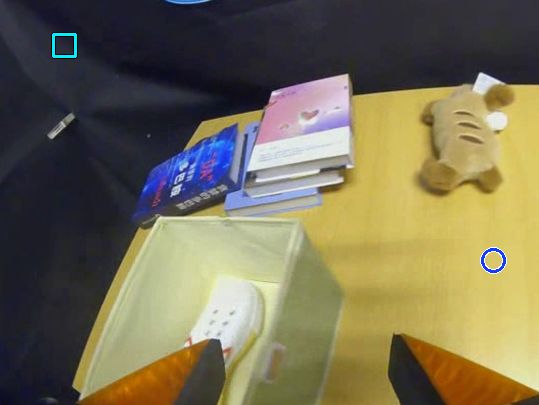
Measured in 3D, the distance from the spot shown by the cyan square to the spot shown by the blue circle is 45.2 inches.
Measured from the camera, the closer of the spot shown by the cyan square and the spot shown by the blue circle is the spot shown by the blue circle.
